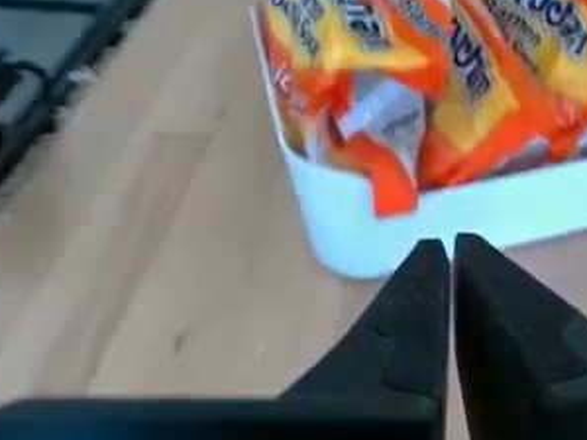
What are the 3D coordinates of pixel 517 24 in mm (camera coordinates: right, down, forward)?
(97, -85, 265)

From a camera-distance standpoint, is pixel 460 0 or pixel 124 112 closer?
pixel 460 0

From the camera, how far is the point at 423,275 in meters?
0.089

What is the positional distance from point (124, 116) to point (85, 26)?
0.098 metres

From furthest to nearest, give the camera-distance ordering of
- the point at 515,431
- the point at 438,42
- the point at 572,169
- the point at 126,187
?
the point at 126,187 → the point at 572,169 → the point at 438,42 → the point at 515,431

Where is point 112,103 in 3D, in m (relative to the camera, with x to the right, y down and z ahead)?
(-0.106, -0.070, 0.396)

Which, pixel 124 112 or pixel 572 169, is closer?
pixel 572 169

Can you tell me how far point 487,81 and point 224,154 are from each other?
16.4 centimetres

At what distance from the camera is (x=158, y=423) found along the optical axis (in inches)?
1.52

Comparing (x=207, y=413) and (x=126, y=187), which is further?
(x=126, y=187)

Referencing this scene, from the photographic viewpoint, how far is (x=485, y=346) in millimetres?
79

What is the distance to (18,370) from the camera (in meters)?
0.288

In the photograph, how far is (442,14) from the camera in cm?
22.8

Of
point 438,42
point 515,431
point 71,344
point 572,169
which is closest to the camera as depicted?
point 515,431

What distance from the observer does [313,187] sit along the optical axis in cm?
24.9

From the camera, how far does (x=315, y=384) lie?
0.207 feet

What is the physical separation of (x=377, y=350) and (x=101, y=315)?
25.1 cm

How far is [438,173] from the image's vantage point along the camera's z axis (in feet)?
0.820

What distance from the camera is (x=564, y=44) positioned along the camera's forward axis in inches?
9.73

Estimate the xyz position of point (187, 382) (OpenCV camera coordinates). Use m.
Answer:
(-0.042, 0.065, 0.275)

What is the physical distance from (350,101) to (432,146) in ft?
0.132

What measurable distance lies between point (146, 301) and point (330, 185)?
111 mm

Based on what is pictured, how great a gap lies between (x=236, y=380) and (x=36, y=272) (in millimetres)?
116
